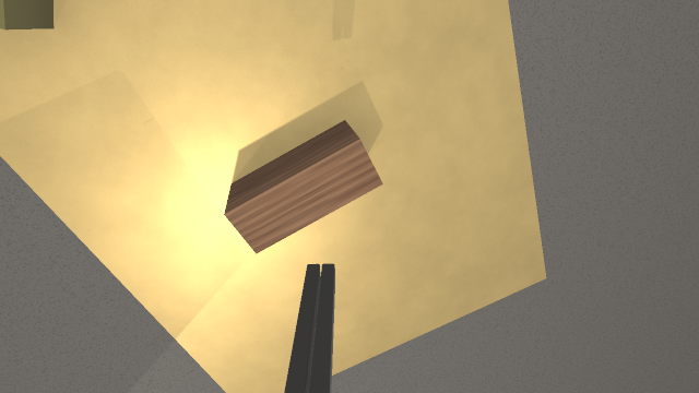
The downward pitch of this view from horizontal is 62°.
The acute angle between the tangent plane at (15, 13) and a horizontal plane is 90°.
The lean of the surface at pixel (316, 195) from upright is 90°.
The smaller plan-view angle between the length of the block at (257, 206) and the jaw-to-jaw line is 27°.
